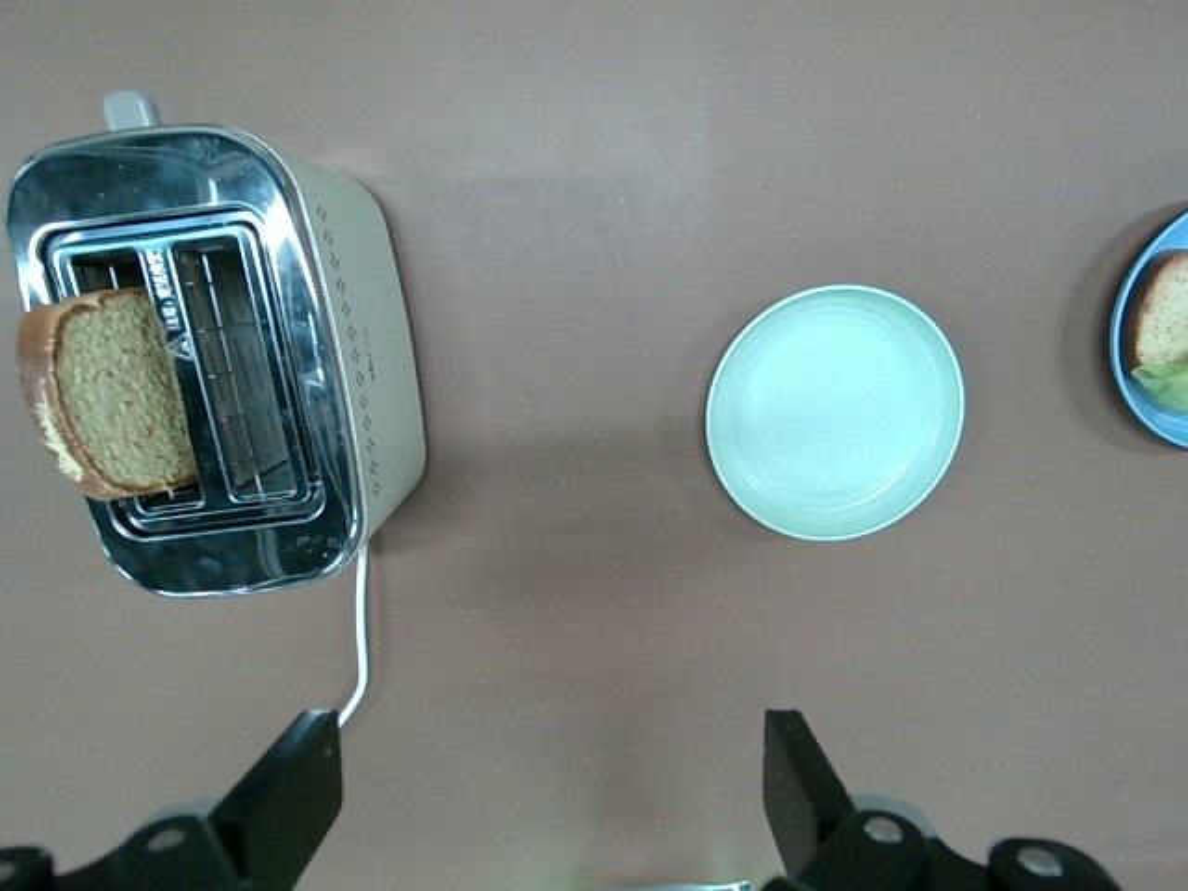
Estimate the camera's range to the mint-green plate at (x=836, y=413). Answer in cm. 56.8
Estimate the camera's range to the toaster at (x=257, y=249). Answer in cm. 36.1
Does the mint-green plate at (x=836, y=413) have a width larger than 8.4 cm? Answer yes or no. Yes.
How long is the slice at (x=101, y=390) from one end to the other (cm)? 9.9
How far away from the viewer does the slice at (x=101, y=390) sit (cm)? 35.2
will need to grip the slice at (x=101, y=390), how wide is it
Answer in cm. 6.9
